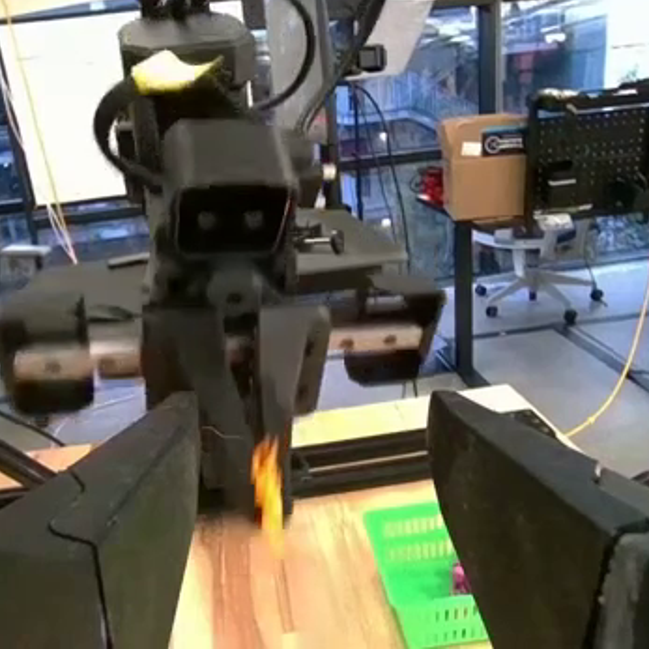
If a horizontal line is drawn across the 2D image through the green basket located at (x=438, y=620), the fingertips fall above it.
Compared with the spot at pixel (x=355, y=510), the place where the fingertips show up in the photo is higher.
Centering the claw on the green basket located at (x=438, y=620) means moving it 118 millimeters to the right and 320 millimeters down.
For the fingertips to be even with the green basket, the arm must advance 246 millimeters.
